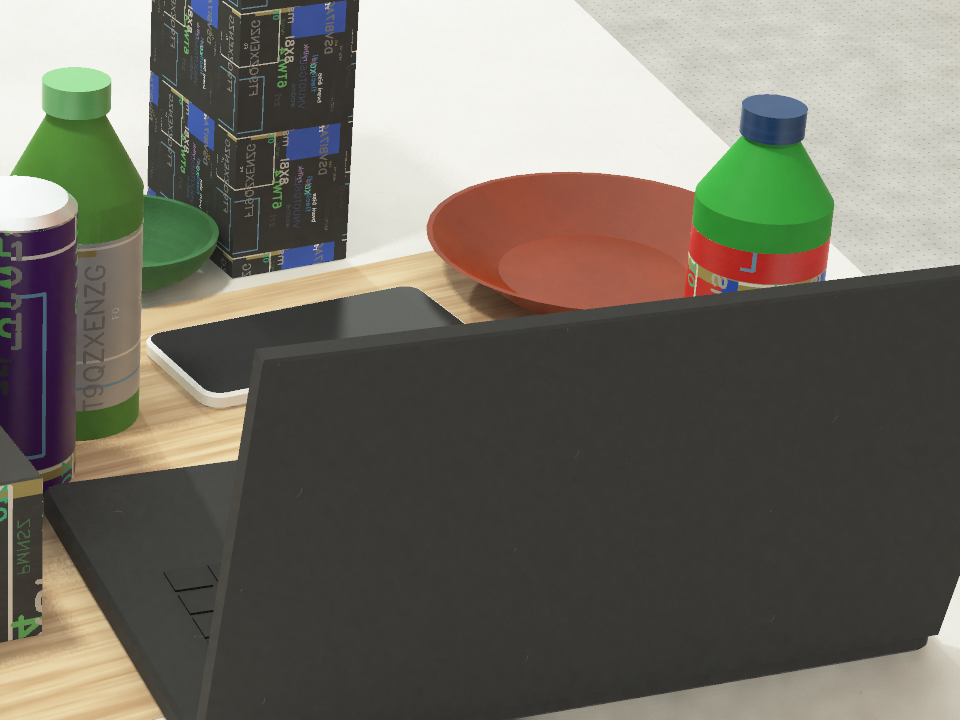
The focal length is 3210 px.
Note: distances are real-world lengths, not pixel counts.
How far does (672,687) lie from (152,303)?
1.352 ft

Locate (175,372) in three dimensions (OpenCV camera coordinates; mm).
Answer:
(-141, 6, 1491)

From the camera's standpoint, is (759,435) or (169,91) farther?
(169,91)

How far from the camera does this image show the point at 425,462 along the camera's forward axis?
1133mm

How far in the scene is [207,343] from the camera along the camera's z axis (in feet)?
4.971

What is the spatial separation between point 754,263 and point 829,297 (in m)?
0.305

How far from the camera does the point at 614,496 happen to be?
1.183 m

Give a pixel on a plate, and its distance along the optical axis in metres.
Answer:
(568, 239), 1.664 metres

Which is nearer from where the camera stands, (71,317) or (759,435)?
(759,435)

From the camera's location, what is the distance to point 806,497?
48.21 inches

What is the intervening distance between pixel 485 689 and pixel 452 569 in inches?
2.91

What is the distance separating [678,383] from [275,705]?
0.193 meters

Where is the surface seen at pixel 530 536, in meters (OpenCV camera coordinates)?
(0.019, 0.065, 1.181)

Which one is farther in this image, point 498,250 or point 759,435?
point 498,250

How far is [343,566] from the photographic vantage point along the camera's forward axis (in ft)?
3.786

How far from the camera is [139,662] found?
1.256 m

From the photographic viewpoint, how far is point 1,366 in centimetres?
134.6

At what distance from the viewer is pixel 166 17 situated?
5.303 ft
